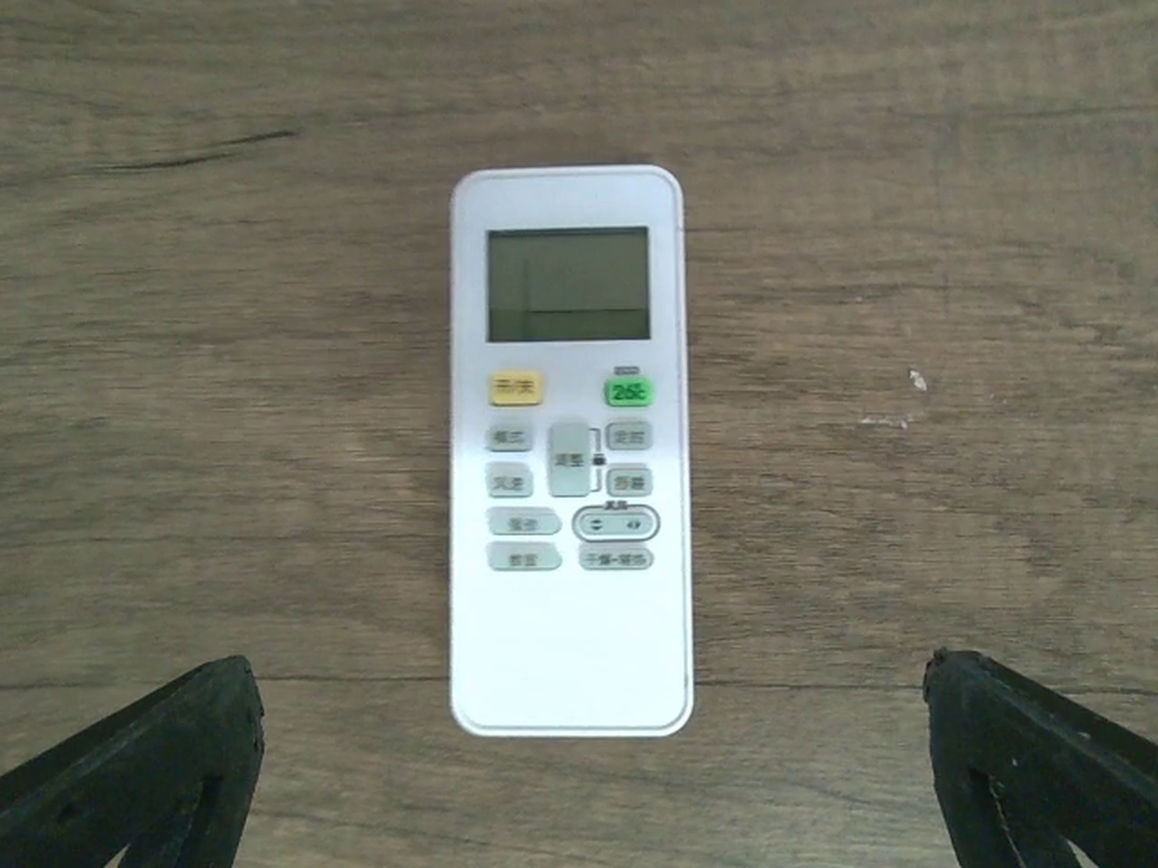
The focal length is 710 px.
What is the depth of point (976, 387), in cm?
17.5
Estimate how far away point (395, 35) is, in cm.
19.0
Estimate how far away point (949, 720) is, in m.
0.088
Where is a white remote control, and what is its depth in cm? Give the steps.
Location: (569, 339)
Edge pixels: (571, 169), (571, 736)
Apparent size = 736 - 169 = 567 px
Real size ≈ 13.2 cm
Distance = focal length × real size / apparent size = 710 × 13.2 / 567 = 16.5 cm
